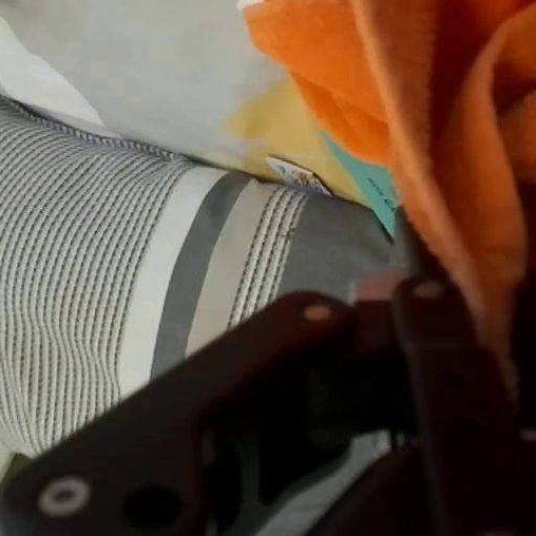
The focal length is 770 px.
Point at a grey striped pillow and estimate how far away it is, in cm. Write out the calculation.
Pixel: (19, 256)
Endpoints: (1, 440), (105, 139)
Size in the image = sqrt((105 - 1)**2 + (440 - 139)**2) = 318 px
Actual size ~ 23.7 cm
Distance from the camera = focal length * actual size / size in the image = 770 * 23.7 / 318 = 57.4 cm
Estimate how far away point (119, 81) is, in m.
0.529
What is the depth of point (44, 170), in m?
0.586
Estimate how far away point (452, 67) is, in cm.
16.3
